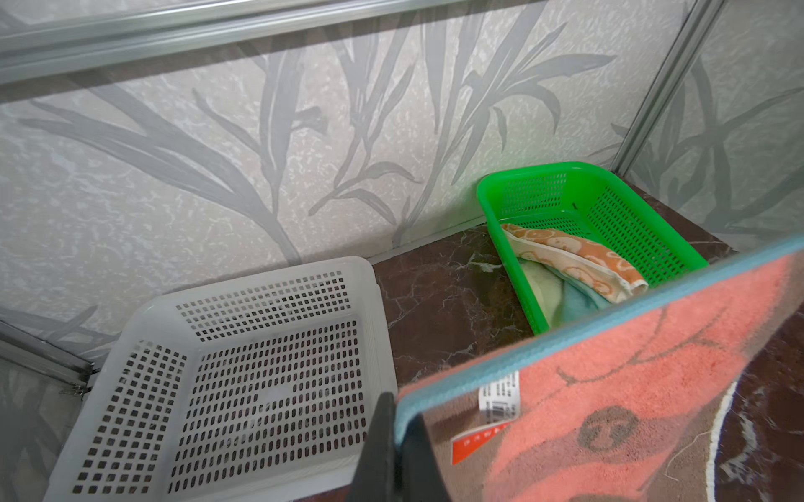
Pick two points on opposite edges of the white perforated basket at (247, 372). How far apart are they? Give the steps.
Physical span ≈ 35.3 cm
Edge pixels: (78, 419), (392, 365)
Apparent span = √((392 - 78)² + (419 - 365)²) = 319 px
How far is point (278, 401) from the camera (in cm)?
40.5
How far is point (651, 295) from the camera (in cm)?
9.8
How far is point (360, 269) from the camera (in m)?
0.431
